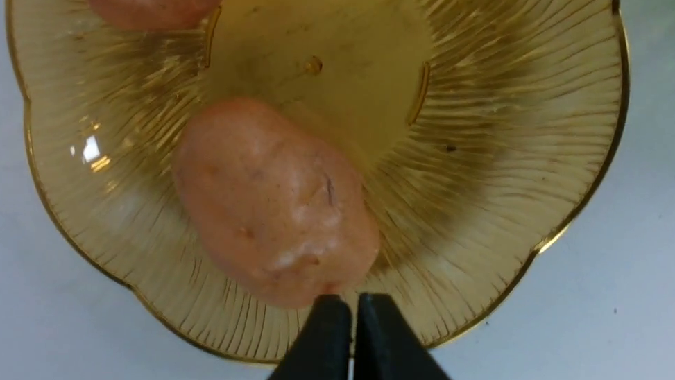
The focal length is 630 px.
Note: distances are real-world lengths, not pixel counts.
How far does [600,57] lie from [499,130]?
4.9 cm

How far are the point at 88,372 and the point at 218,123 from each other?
16.5 cm

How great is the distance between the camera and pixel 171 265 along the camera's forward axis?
266mm

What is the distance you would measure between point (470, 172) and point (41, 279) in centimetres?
21.4

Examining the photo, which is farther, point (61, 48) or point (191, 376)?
point (191, 376)

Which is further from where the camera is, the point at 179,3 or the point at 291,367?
the point at 179,3

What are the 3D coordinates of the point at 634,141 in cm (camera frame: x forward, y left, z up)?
(26.4, -12.4, 2.1)

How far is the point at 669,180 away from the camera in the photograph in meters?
0.263

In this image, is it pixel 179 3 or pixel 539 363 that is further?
pixel 539 363

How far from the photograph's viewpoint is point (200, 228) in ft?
0.751

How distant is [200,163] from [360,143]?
7.9 cm

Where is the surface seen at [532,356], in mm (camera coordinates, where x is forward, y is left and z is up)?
(279, -86, -74)

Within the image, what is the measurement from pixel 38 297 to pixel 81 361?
0.125ft

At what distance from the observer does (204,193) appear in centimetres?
22.4

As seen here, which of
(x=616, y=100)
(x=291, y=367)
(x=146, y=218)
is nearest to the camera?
(x=291, y=367)

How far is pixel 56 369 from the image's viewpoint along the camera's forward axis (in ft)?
1.035

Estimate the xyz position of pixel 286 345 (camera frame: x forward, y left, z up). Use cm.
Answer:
(25.4, 2.1, -6.3)

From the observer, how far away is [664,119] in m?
0.261

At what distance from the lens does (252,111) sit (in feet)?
0.752

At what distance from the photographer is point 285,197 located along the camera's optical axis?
21.7 cm

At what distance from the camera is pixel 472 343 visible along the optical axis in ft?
0.926

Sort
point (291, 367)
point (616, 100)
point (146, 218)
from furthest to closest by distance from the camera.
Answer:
point (146, 218) → point (616, 100) → point (291, 367)

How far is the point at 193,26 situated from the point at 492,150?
0.435ft
